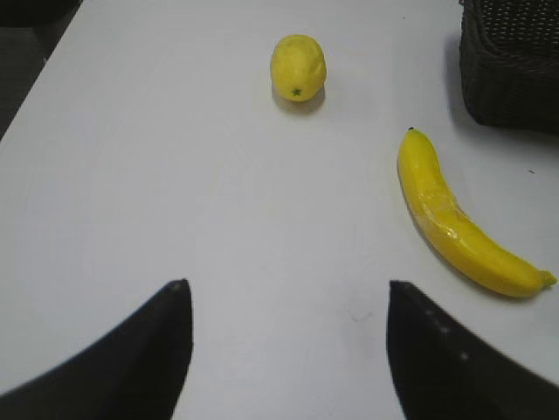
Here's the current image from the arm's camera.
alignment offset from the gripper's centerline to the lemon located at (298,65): right by 0.014 m, then up by 0.042 m
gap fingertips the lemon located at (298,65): 0.418 m
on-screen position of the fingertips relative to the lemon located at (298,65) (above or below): below
